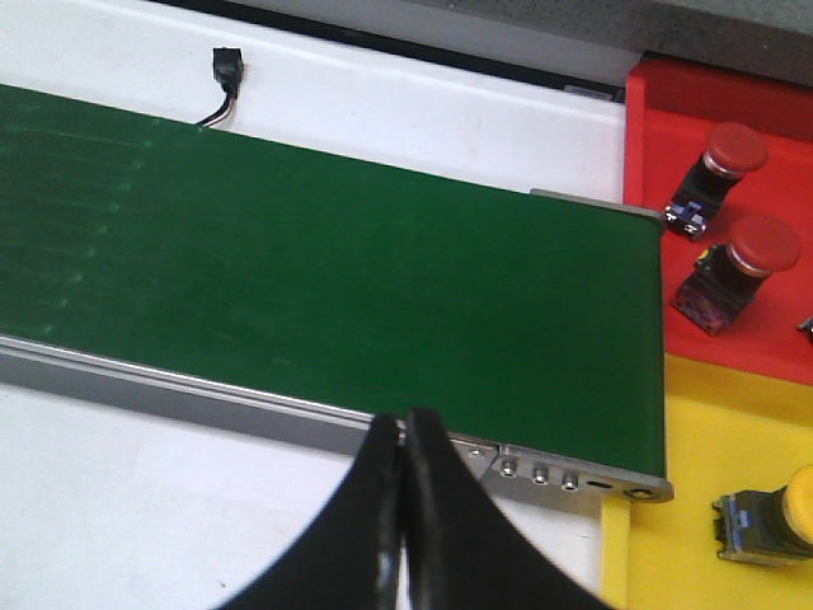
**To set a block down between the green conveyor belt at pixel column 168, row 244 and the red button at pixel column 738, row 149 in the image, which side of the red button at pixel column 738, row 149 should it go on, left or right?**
left

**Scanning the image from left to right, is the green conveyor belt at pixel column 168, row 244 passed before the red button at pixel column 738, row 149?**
yes

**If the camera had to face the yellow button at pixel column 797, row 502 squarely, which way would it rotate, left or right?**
right

